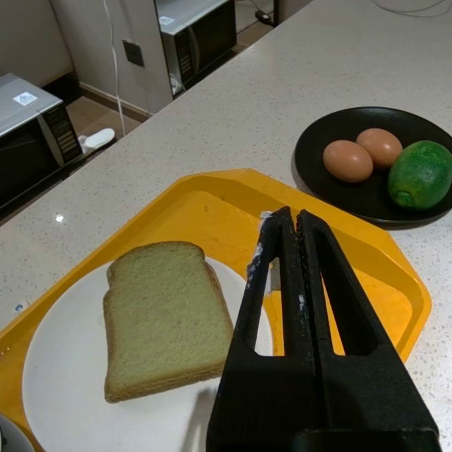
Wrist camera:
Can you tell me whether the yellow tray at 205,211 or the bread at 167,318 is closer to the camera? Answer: The bread.
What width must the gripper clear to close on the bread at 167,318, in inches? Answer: 4.1 in.
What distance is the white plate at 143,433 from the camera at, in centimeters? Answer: 33.2 cm.
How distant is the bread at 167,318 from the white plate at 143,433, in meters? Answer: 0.092 m.
